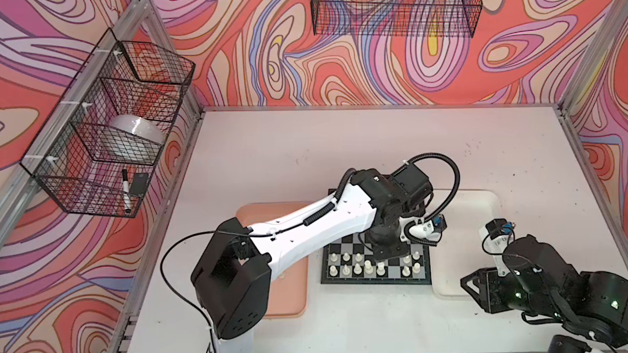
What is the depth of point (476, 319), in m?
0.835
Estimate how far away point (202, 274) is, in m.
0.486
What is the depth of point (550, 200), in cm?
103.1
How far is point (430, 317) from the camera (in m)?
0.837
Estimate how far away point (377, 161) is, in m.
1.104
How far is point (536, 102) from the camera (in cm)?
129.4
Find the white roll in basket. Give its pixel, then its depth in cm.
(132, 137), 71.1 cm
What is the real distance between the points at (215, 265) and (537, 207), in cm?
83.1
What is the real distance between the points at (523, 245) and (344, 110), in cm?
80.9
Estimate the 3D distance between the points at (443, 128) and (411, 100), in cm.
14.2
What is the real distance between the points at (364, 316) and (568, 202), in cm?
60.9
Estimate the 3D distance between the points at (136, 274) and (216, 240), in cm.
62.5
